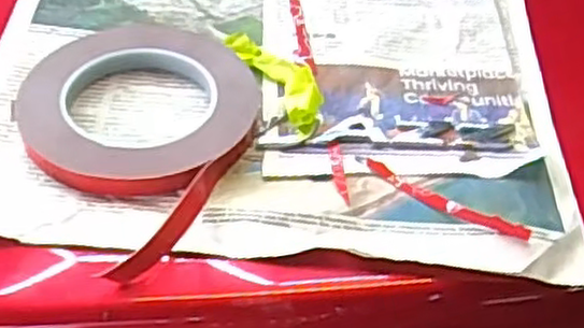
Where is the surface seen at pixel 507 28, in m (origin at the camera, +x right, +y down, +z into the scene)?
(0.140, -0.088, 0.504)

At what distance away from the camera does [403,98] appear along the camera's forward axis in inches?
17.88

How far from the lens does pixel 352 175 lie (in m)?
0.40

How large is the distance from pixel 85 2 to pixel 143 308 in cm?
23.4

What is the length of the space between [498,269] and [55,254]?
0.662 ft

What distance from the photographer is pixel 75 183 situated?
384mm

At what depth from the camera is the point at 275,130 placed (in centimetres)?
42.4

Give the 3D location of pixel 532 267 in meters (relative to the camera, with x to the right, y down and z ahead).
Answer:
(0.112, 0.048, 0.362)

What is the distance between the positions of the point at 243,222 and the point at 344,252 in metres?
0.05

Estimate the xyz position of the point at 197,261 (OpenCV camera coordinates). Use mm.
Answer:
(-43, 44, 354)

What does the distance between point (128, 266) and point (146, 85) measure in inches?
5.39

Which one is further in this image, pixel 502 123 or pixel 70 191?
pixel 502 123

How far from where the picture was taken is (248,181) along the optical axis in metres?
0.40

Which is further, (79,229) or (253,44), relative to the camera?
(253,44)

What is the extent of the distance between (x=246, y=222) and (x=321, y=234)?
0.04 m

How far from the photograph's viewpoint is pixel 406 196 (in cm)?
38.9

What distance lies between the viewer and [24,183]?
38.8 centimetres

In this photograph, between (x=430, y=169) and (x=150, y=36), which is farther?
(x=150, y=36)

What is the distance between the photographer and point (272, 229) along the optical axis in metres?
0.37

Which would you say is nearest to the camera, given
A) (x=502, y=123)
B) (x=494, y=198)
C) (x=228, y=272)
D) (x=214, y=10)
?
(x=228, y=272)

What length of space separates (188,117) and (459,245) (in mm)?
159

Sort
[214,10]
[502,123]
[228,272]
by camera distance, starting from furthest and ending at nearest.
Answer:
[214,10] → [502,123] → [228,272]

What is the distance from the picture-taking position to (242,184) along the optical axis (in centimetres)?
39.3
